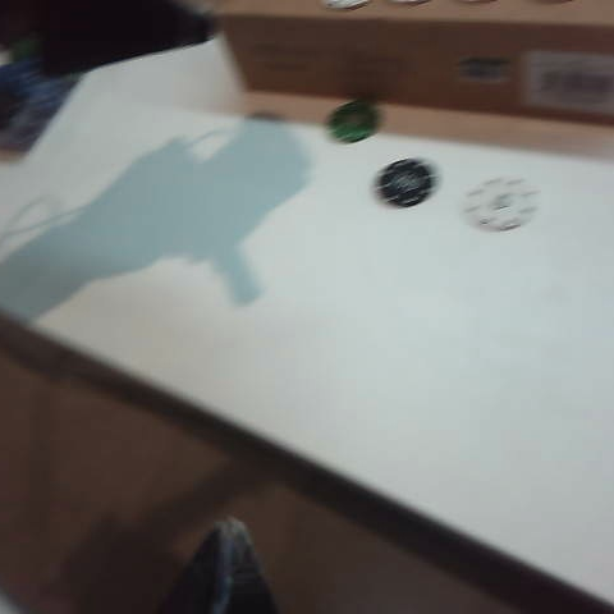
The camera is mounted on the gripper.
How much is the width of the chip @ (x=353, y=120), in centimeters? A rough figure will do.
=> 4
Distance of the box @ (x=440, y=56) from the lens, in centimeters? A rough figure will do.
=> 36
